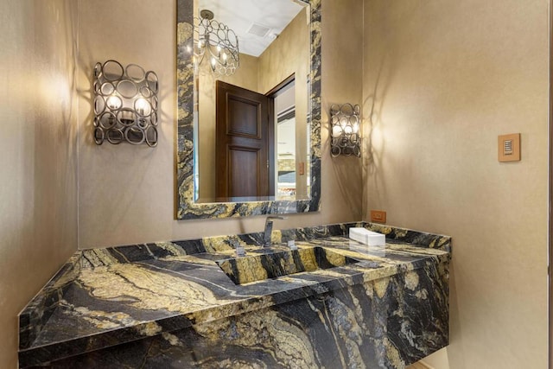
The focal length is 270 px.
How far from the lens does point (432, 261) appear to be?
1382 mm

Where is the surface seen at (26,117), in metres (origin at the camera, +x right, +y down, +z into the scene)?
(-0.62, -0.17, 0.66)

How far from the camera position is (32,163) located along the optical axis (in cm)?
69

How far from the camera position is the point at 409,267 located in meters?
1.27

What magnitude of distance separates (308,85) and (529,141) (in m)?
1.19

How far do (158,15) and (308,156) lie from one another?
1.14m

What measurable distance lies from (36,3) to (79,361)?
3.11ft

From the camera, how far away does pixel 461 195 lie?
1.42m

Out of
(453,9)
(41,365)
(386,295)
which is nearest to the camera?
(41,365)

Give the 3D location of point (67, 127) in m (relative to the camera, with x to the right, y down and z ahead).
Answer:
(-0.80, -0.22, 1.03)

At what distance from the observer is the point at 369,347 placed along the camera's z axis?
1.14m

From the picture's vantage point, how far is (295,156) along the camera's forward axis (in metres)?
1.78

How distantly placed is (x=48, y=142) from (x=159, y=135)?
550 millimetres

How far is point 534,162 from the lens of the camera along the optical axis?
1.16m

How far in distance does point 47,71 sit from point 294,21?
144 cm

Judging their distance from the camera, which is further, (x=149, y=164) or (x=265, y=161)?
(x=265, y=161)

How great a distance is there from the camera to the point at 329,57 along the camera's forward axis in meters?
1.87

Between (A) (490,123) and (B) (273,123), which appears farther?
(B) (273,123)

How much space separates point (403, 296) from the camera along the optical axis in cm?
127

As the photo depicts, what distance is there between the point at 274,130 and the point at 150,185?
31.3 inches

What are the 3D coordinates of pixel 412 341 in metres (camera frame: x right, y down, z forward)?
(0.66, 0.77, 1.30)

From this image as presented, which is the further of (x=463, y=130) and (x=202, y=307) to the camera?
(x=463, y=130)

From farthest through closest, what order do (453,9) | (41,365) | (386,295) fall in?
(453,9)
(386,295)
(41,365)
